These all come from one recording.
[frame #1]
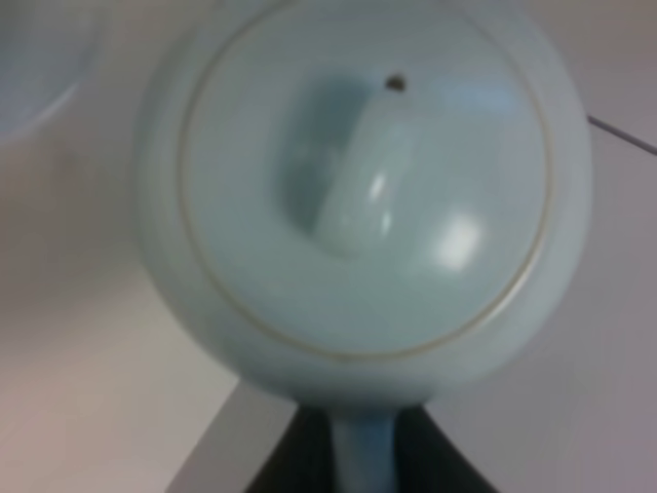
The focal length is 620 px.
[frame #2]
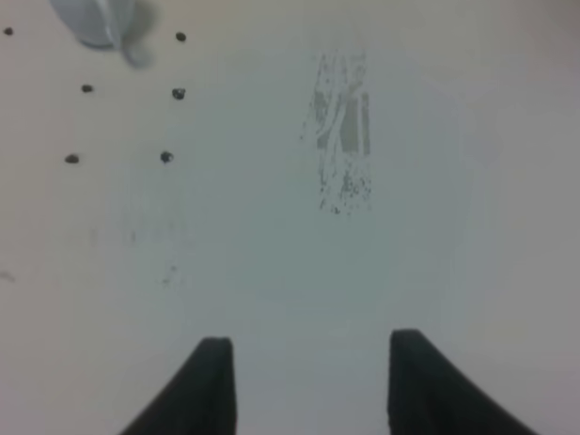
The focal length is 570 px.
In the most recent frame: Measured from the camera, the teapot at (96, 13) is 471 mm away.
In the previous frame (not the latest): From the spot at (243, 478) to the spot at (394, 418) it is 284 mm.
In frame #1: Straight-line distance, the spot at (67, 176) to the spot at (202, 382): 133 mm.
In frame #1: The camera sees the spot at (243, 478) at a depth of 364 mm.
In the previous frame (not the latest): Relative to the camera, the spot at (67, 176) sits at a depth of 190 mm.
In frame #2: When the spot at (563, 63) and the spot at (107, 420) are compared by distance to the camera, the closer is the spot at (107, 420).
